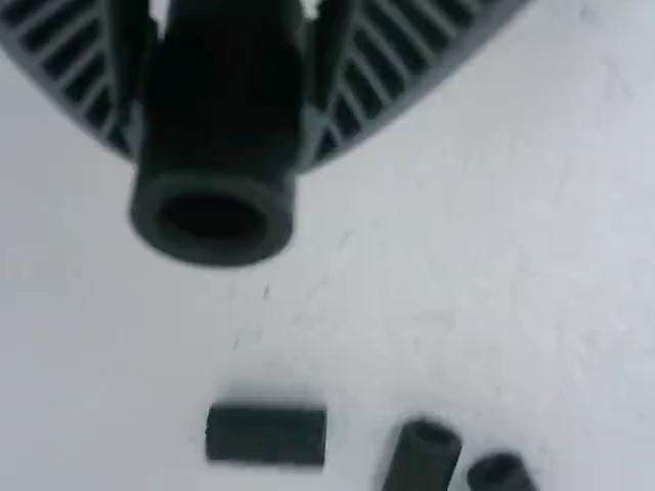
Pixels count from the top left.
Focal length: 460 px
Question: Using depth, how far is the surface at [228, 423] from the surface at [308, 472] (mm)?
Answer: 45 mm

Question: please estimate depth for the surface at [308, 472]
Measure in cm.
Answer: 22.6 cm

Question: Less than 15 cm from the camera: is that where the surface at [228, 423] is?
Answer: no

